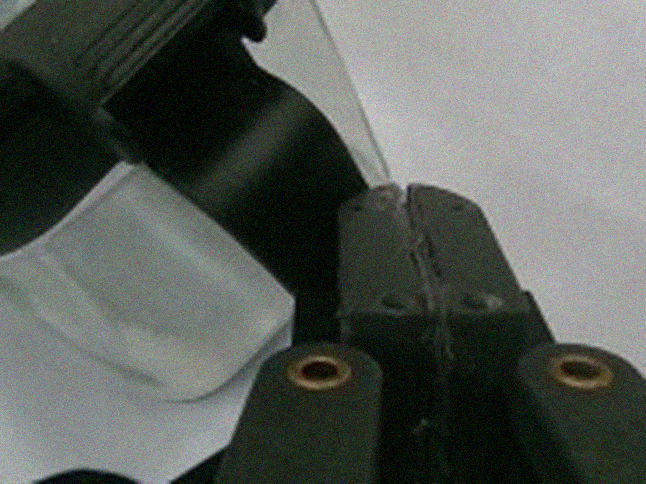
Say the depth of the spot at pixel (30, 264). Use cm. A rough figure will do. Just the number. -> 11
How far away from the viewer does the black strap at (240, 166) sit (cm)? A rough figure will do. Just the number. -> 8
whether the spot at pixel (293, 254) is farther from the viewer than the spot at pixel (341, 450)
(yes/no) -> Yes.
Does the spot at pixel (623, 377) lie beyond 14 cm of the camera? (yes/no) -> No.
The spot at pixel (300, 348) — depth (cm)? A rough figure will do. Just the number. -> 7
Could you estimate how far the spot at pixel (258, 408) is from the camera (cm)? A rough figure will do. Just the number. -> 7
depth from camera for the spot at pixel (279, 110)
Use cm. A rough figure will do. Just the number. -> 8
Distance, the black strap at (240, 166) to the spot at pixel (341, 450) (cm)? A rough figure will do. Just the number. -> 3
